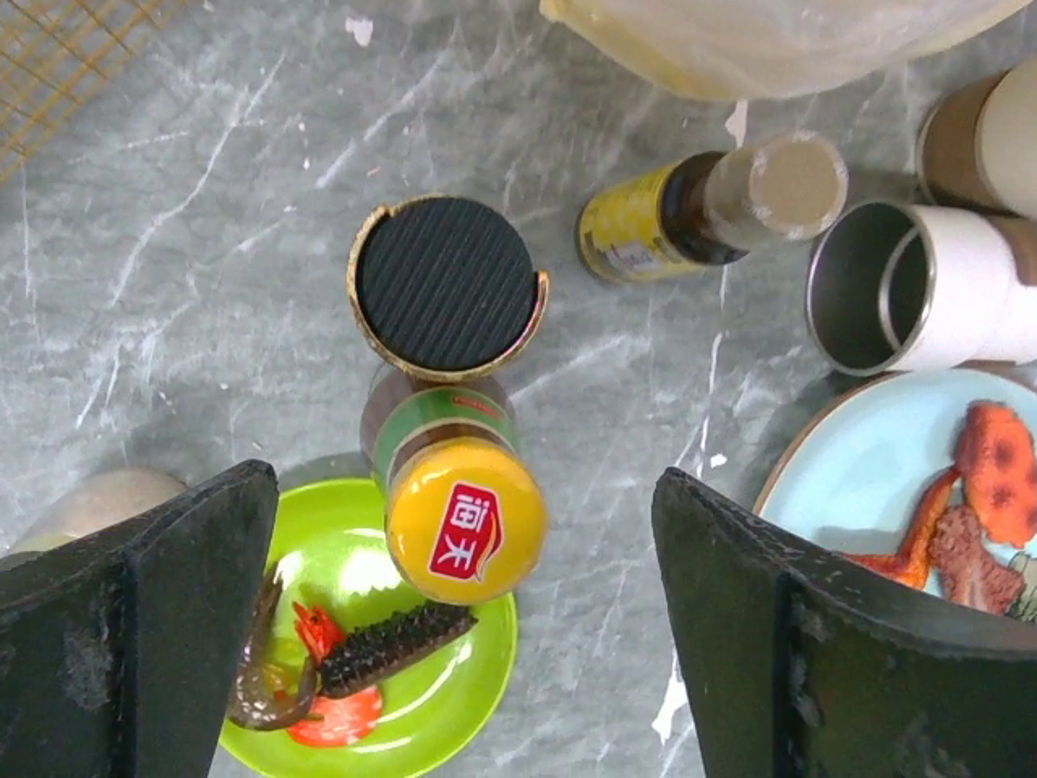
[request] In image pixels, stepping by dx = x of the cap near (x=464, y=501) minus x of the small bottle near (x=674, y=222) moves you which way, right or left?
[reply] Left.
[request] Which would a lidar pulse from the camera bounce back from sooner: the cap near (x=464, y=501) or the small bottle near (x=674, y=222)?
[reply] The cap.
